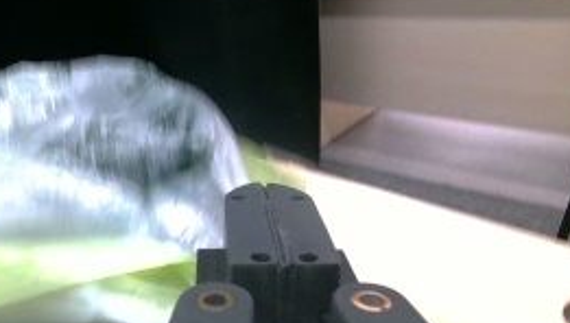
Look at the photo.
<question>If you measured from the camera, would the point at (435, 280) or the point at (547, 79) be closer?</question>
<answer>the point at (435, 280)</answer>
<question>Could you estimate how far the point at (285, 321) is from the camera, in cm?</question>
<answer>8 cm</answer>
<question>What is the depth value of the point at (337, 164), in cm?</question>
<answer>204 cm</answer>
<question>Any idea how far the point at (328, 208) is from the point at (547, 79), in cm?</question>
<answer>116 cm</answer>
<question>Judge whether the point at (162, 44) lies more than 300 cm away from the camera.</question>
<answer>nope</answer>
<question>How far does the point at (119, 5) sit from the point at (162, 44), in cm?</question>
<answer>22 cm</answer>
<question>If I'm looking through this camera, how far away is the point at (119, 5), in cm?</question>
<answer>150 cm</answer>
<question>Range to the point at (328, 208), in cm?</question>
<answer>59 cm</answer>
